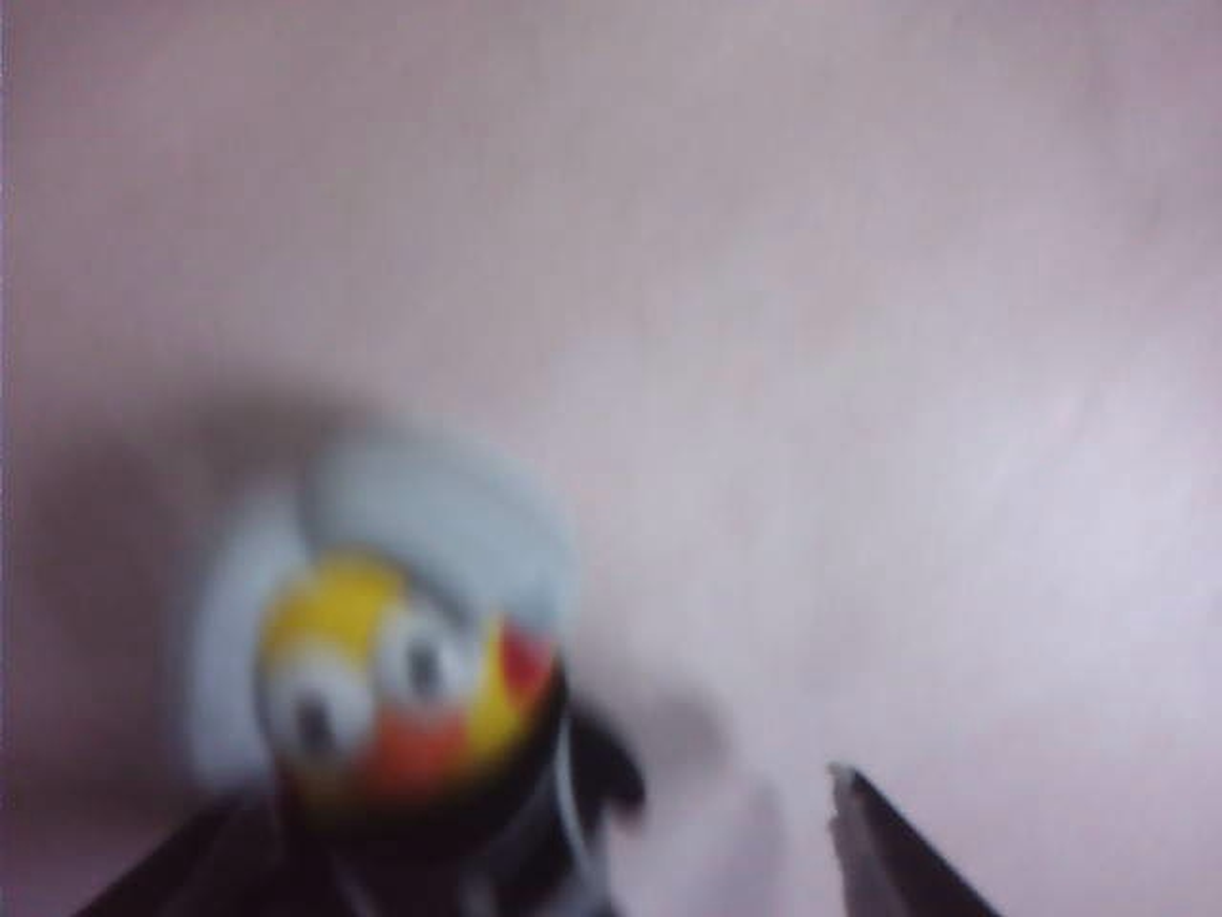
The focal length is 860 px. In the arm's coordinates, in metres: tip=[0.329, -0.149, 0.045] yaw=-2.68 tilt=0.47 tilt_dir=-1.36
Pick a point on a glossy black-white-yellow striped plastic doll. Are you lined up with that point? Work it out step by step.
Glossy black-white-yellow striped plastic doll: pixel (390, 696)
Going straight down, the gripper lands at: (539, 758)
Gap right in the image ≈ -0.014 m
Gap up in the image ≈ 0.016 m
Image right, in the arm's axes = (cos(yaw), sin(yaw)) = (cos(-2.68), sin(-2.68)) = (-0.895, -0.445)
Image up, in the arm's axes = (-sin(yaw), cos(yaw)) = (0.445, -0.895)
Move = gap right × image right + gap up × image up = -0.014 × (-0.895, -0.445) + 0.016 × (0.445, -0.895) = (0.020, -0.008) m
Target = tip + move = (0.329, -0.149) + (0.020, -0.008) = (0.349, -0.157) m
Distance to move = √(0.020² + (-0.008)²) = 0.022 m
Lined up (within 0.02 m)? 0.022 ≥ 0.02, so no
